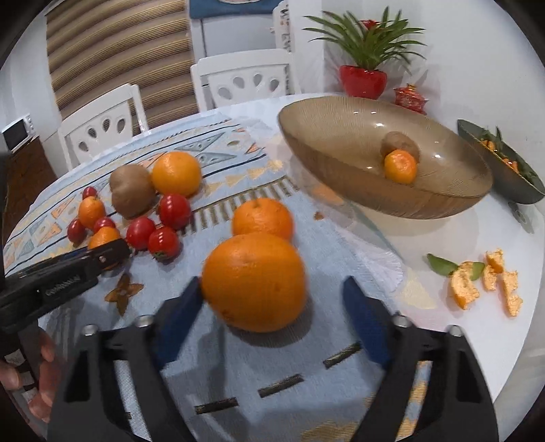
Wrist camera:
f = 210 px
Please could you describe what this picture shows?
A black gripper reaches over a table with a patterned covering, where round orange and red fruits lie near a large tilted bowl, with white chairs and a potted plant behind.
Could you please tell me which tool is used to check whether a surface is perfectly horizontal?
A spirit level
how far away is the amber bowl at (x=326, y=135) from the camera in this shot
Measure in inches. Use a full sentence.
The estimated depth of the amber bowl at (x=326, y=135) from the camera is 11.1 inches.
Estimate the distance between the camera and pixel (x=202, y=91). Measure in inches. Use a full sentence.
The estimated depth of pixel (x=202, y=91) from the camera is 21.7 inches.
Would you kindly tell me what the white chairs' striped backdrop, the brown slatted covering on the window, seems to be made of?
Fabric or slats, hard to tell
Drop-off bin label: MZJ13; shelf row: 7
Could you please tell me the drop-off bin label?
MZJ13
what's the real distance pixel (x=356, y=266) to the amber bowl at (x=326, y=135)
Measure in inches. Use a full sentence.
A straight line from pixel (x=356, y=266) to the amber bowl at (x=326, y=135) would be 8.4 inches long.
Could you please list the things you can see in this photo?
There are orange and red fruits, a large brown bowl, a patterned cloth, white chairs, a plant in a red pot, a dark bowl or pan, some orange pieces and a black gripper.
